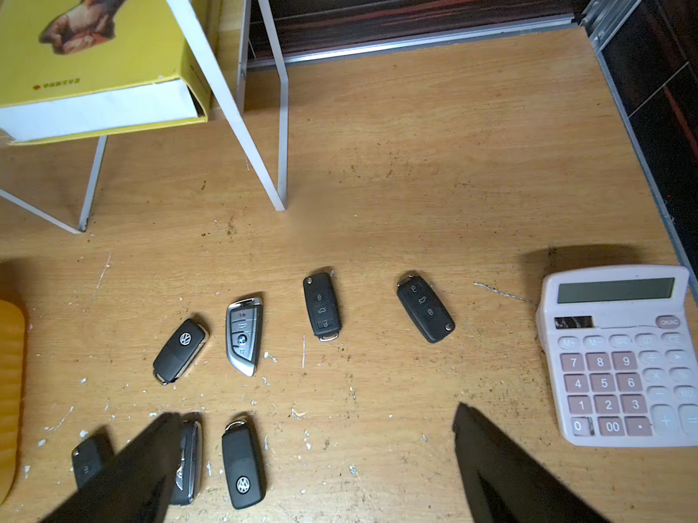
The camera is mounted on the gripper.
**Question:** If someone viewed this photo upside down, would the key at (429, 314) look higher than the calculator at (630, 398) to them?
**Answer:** No

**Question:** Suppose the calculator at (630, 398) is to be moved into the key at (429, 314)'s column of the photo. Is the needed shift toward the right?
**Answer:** No

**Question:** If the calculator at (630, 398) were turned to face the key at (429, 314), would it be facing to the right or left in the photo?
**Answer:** Left

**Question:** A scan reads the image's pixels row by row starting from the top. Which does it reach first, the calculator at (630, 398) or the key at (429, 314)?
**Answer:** The key

